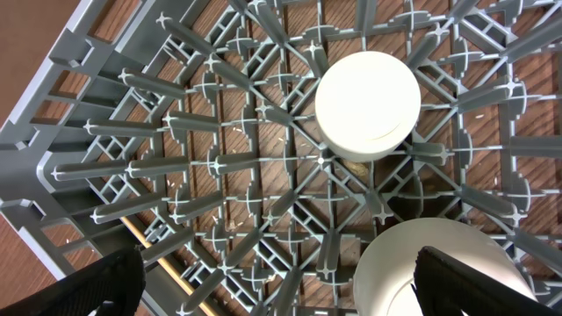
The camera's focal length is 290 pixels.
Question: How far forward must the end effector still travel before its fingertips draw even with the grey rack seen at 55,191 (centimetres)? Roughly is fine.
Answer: 18

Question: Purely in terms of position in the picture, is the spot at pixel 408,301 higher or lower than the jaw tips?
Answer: lower

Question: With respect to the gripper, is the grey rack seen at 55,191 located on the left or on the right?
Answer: left

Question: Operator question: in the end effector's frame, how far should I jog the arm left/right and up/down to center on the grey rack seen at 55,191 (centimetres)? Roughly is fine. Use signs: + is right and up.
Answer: [-23, -8]

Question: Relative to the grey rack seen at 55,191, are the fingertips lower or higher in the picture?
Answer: lower

